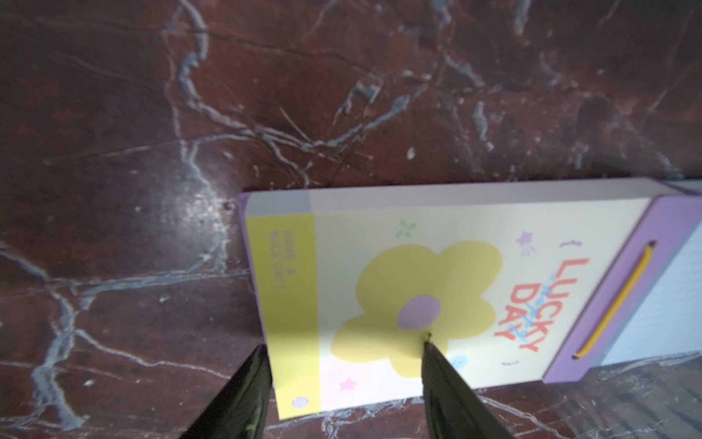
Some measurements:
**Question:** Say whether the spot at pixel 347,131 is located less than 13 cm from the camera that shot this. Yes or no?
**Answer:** yes

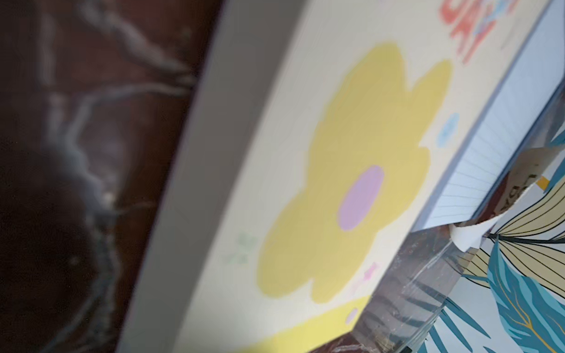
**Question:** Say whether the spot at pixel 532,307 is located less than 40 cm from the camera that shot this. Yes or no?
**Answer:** no

